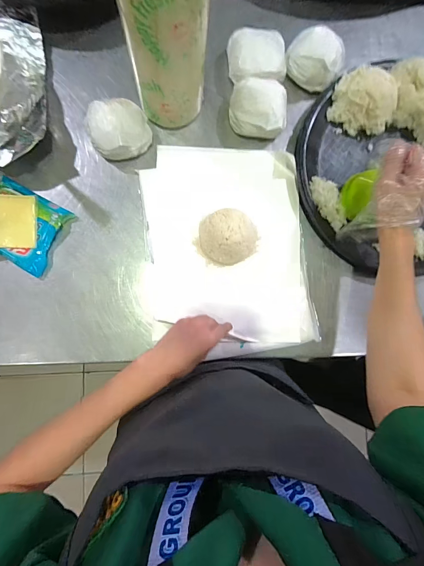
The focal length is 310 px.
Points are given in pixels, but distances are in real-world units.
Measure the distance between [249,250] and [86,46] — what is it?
0.42 m

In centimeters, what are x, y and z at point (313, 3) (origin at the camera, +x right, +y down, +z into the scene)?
(17.5, -48.2, 53.1)

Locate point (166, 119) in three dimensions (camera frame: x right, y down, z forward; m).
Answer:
(-0.070, -0.249, 0.469)

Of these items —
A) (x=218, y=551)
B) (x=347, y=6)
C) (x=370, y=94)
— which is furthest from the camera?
(x=347, y=6)

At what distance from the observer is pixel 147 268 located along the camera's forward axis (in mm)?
473

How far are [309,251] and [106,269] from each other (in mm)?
324

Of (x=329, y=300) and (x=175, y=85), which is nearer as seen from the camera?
(x=175, y=85)

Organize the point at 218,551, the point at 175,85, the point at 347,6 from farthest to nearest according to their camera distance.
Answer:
1. the point at 347,6
2. the point at 175,85
3. the point at 218,551

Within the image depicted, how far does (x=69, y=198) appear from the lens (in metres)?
0.47

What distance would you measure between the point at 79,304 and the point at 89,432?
19.7 centimetres

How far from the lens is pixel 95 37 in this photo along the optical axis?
49.7 centimetres

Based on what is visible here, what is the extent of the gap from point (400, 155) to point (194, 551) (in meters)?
0.44

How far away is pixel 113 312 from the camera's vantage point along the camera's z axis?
47.6 centimetres

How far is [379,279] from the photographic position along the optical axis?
16.15 inches

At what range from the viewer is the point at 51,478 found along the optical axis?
33.8 cm

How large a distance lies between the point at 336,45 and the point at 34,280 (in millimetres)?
571

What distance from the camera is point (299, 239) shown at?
49.3 cm

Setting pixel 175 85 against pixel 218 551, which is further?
pixel 175 85

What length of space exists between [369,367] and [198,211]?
32.5 cm

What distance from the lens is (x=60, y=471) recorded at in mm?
344

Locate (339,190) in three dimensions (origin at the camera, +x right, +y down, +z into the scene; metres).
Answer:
(0.204, -0.148, 0.495)

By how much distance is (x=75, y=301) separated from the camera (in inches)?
18.82
